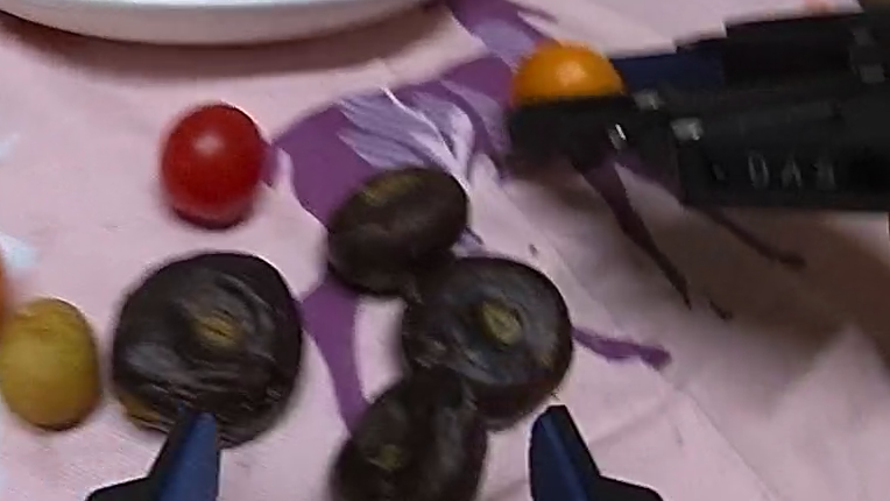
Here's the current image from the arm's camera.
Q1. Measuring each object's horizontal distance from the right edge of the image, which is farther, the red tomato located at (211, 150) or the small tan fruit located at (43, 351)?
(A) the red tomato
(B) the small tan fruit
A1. (B) the small tan fruit

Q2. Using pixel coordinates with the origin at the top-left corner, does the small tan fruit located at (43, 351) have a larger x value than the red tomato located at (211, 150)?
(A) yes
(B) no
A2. (B) no

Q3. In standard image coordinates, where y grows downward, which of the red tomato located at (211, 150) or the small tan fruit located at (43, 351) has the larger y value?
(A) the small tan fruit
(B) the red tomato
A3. (A) the small tan fruit

